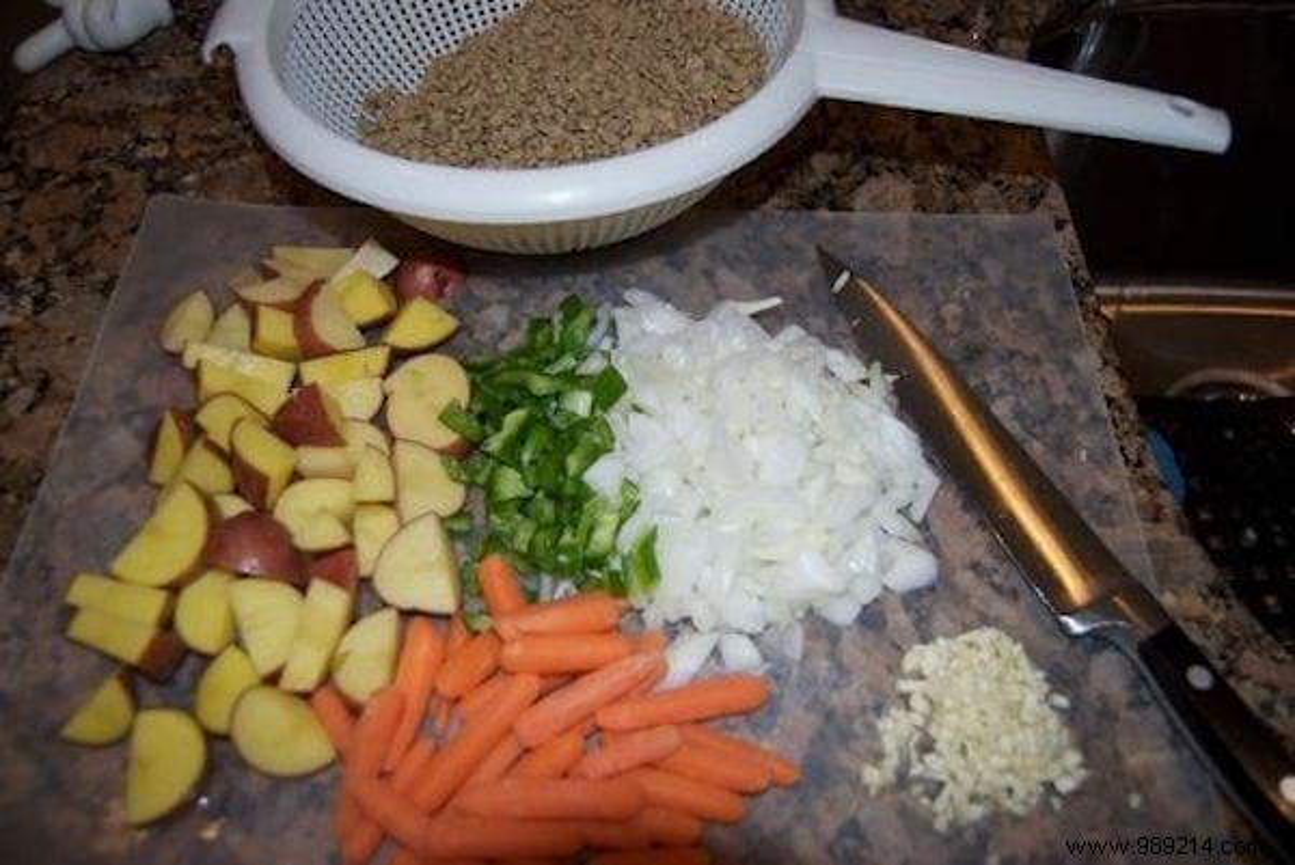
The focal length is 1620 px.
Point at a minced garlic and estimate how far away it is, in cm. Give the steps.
Position in the image: (976, 732)
Endpoints: (896, 704), (1084, 775)
Span in pixels = sqrt((1084 - 896)^2 + (775 - 704)^2) = 201 px
Physical span ≈ 7.1 cm
Depth = focal length * physical span / span in pixels = 1620 * 7.1 / 201 = 57.2 cm
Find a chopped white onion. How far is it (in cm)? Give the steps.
Position in the image: (758, 477)
Endpoints: (633, 292), (853, 620)
Span in pixels = sqrt((853 - 633)^2 + (620 - 292)^2) = 395 px
Physical span ≈ 15.0 cm
Depth = focal length * physical span / span in pixels = 1620 * 15.0 / 395 = 61.5 cm
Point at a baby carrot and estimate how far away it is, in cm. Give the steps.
Position in the image: (553, 799)
Endpoints: (456, 799), (644, 799)
Span in pixels = 644 - 456 = 188 px
Physical span ≈ 6.4 cm
Depth = focal length * physical span / span in pixels = 1620 * 6.4 / 188 = 55.1 cm
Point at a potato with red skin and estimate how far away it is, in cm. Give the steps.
Position in the image: (255, 548)
Endpoints: (212, 533), (303, 568)
Span in pixels = sqrt((303 - 212)^2 + (568 - 533)^2) = 97 px
Physical span ≈ 3.5 cm
Depth = focal length * physical span / span in pixels = 1620 * 3.5 / 97 = 58.5 cm
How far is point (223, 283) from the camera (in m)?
0.691
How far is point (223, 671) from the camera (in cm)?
57.6
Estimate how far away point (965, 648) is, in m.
0.591
